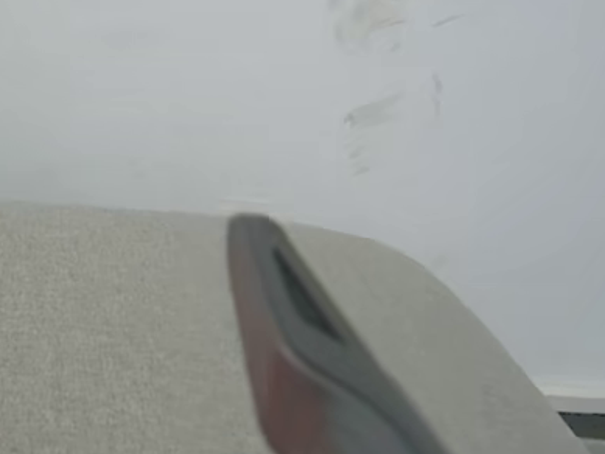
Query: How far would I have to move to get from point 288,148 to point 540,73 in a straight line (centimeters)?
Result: 22.0
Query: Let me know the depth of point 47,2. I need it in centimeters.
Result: 55.8
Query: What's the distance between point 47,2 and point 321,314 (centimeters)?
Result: 53.8
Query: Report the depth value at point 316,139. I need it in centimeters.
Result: 69.4
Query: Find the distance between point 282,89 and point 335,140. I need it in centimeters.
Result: 7.2
